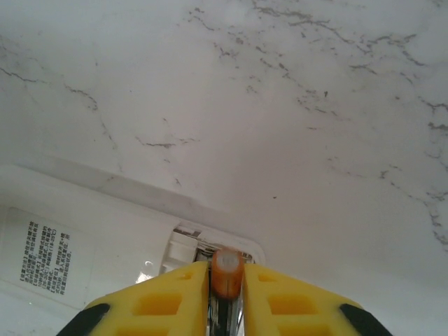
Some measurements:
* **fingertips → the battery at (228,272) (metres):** 0.012
